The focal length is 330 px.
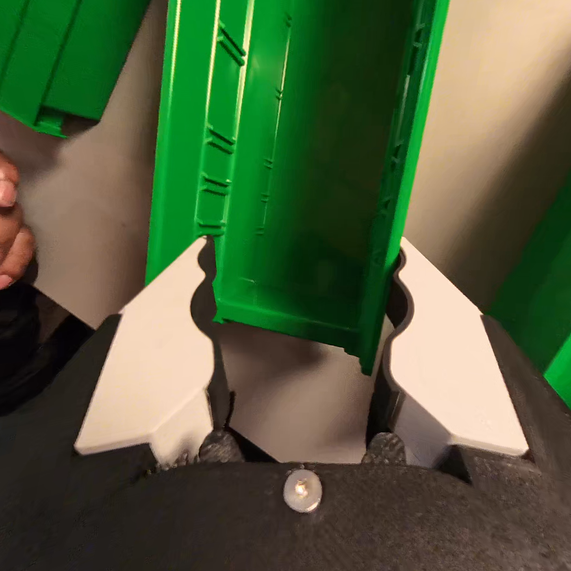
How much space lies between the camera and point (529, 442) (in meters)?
0.061

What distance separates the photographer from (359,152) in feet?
0.641

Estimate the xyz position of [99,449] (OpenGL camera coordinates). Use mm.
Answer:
(-33, -29, -63)

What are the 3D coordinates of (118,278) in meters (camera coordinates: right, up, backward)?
(-0.136, 0.008, -0.280)

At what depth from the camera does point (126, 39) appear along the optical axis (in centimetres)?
23.4

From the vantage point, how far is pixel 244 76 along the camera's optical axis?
17.2cm

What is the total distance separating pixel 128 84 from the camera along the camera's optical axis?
248mm

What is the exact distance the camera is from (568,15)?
165mm

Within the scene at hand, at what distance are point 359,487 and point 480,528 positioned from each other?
0.018 metres

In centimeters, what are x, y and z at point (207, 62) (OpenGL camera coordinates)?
(-3.6, 10.3, -14.7)

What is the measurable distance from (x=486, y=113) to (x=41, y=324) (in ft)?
1.691

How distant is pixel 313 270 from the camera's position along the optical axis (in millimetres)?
217

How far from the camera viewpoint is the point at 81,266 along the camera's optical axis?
0.948 feet

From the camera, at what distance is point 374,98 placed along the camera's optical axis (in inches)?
7.40

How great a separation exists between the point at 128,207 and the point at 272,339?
156 mm
